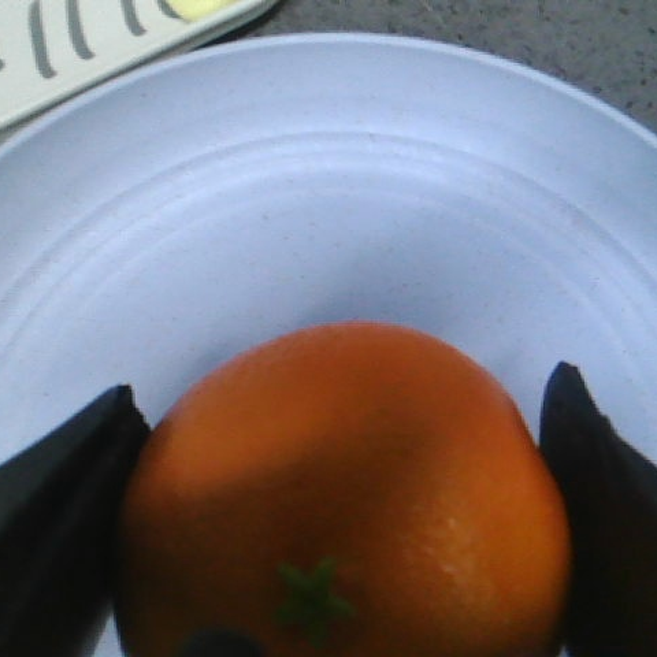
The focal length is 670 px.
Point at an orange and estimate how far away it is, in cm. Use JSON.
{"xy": [348, 475], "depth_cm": 8.7}
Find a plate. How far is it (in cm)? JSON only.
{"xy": [244, 192], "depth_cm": 18.2}
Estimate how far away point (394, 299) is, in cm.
17.9
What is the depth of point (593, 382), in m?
0.17
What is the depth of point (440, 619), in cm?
8.0
